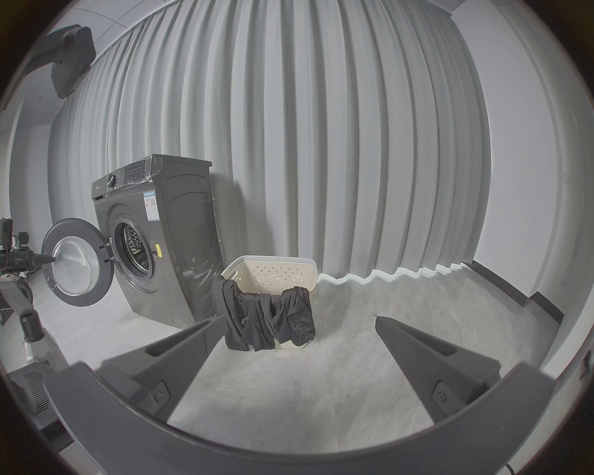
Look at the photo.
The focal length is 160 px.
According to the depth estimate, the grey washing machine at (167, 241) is 50.8 centimeters from the camera.
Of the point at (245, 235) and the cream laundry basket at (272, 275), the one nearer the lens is the cream laundry basket at (272, 275).
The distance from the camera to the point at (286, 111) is 79.1 centimeters.
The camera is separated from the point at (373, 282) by 112.0 centimeters.
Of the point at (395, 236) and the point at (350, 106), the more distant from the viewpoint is the point at (395, 236).
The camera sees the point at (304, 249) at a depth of 109.7 centimeters.
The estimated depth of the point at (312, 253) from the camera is 107.2 centimeters.
